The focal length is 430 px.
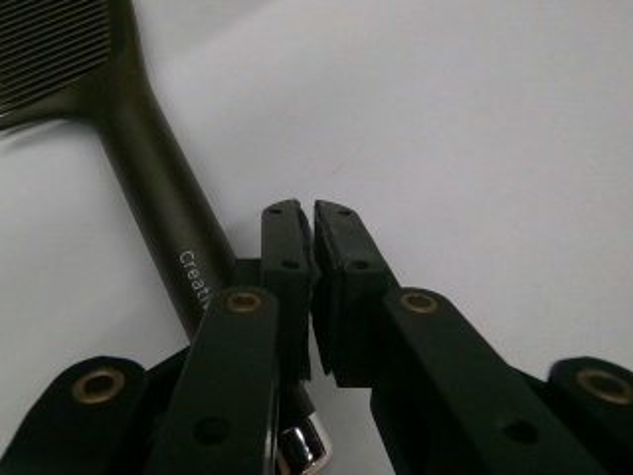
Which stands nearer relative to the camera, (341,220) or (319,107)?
(341,220)

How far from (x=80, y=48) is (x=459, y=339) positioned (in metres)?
0.126

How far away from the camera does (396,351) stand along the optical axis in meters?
0.068

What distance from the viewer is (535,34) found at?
6.34 inches

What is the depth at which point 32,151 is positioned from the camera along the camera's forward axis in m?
0.114

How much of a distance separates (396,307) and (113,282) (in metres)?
0.075

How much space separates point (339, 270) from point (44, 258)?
80 millimetres

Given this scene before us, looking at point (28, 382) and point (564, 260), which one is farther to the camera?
point (564, 260)

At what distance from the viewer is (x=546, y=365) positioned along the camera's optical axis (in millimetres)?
123

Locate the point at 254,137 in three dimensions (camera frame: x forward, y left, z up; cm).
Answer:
(12.8, 1.9, 3.0)

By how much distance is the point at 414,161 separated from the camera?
0.136 meters

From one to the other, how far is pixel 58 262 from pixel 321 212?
7.0 cm

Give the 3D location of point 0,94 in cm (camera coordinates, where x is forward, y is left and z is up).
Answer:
(11.5, 9.1, 4.1)

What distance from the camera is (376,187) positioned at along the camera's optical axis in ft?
0.428

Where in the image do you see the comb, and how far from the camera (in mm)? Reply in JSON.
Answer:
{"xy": [145, 169], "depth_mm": 106}

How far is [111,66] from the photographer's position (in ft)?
0.377

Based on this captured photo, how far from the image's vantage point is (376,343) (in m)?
0.076

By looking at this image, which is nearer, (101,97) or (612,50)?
(101,97)
